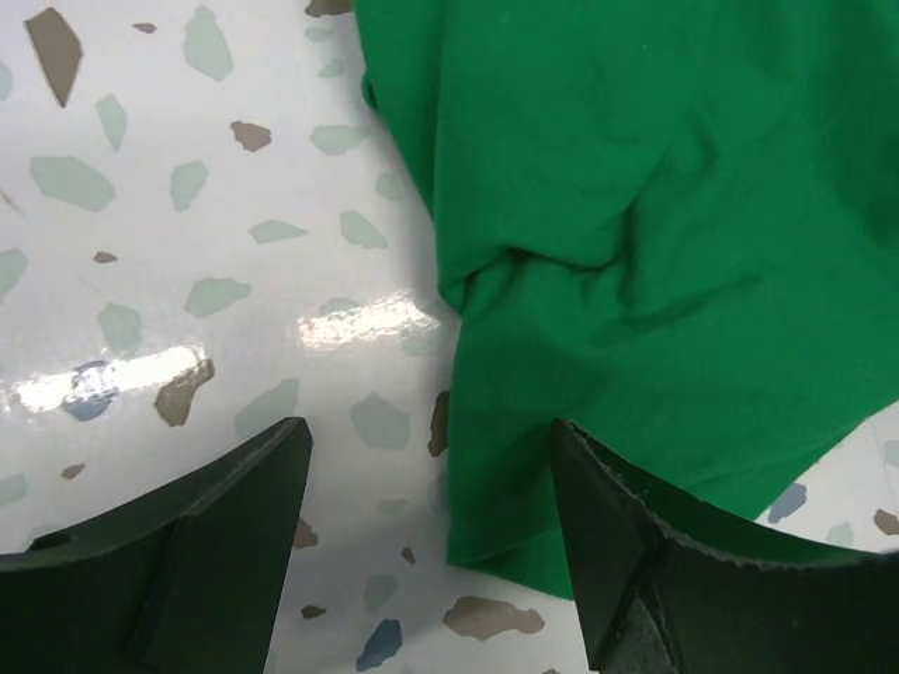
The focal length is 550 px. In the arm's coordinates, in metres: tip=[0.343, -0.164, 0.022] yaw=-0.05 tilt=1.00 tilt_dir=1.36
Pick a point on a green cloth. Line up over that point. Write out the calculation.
Green cloth: at (656, 181)
Where the gripper would land: (419, 430)
Gap right in the image: about 0.065 m
Gap up in the image: about 0.072 m
Image right, in the arm's axes = (cos(yaw), sin(yaw)) = (cos(-0.05), sin(-0.05)) = (0.999, -0.050)
Image up, in the arm's axes = (-sin(yaw), cos(yaw)) = (0.050, 0.999)
Move = gap right * image right + gap up * image up = 0.065 * (0.999, -0.050) + 0.072 * (0.050, 0.999) = (0.069, 0.069) m
Goal = tip + move = (0.343, -0.164) + (0.069, 0.069) = (0.412, -0.095) m
Distance to move = sqrt(0.069^2 + 0.069^2) = 0.098 m
Lined up already (within 0.02 m)? 0.098 >= 0.02, so no
